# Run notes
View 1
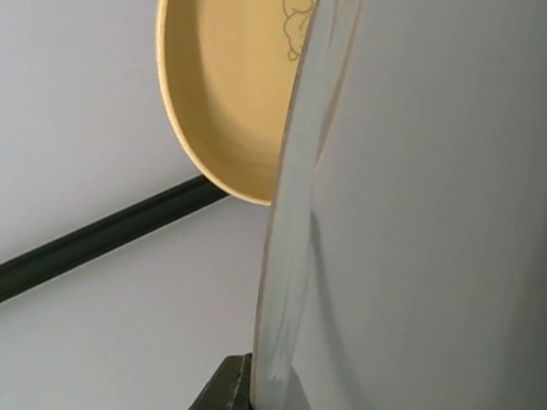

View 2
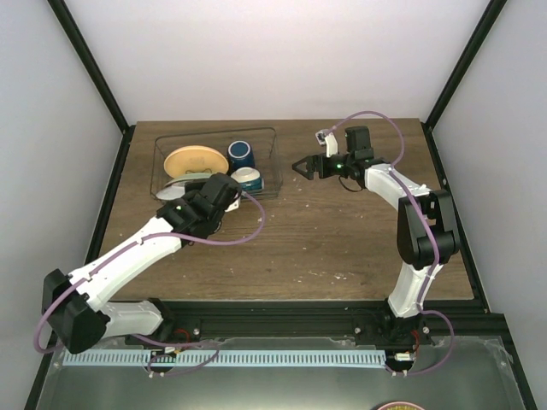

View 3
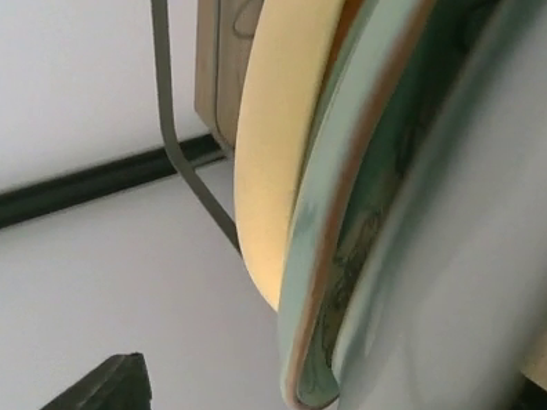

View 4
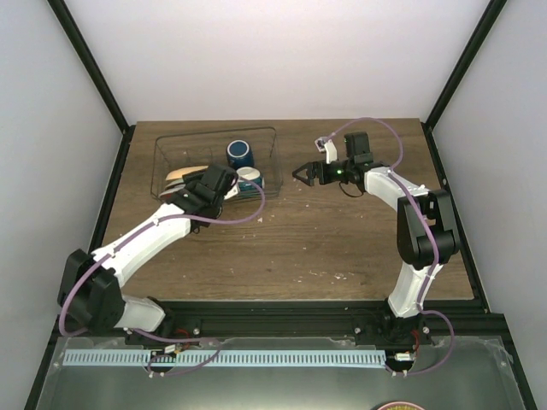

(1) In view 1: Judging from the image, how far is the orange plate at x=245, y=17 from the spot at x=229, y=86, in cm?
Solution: 3.5 centimetres
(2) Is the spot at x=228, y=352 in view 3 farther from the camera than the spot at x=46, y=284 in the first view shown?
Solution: nope
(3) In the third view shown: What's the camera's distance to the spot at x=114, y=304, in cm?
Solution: 54.5 centimetres
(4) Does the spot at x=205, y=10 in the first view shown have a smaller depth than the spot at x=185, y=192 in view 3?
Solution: yep
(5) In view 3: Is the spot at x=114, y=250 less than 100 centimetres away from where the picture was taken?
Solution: yep
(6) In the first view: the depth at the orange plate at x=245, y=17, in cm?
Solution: 25.3 centimetres
